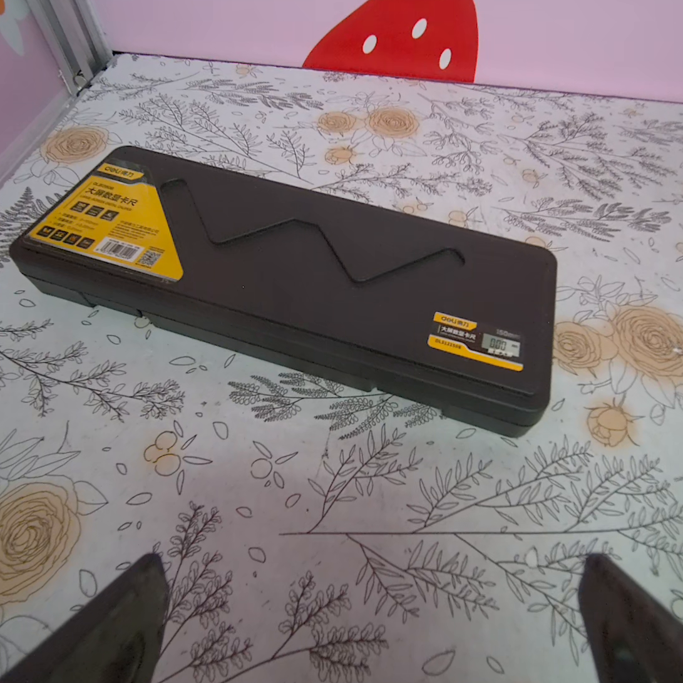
the black case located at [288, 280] relative to the jaws, all three axes please
(A) left 4 centimetres, up 2 centimetres, forward 12 centimetres
(B) right 4 centimetres, up 2 centimetres, forward 12 centimetres
(C) right 4 centimetres, down 2 centimetres, forward 12 centimetres
(D) left 4 centimetres, down 2 centimetres, forward 12 centimetres
A
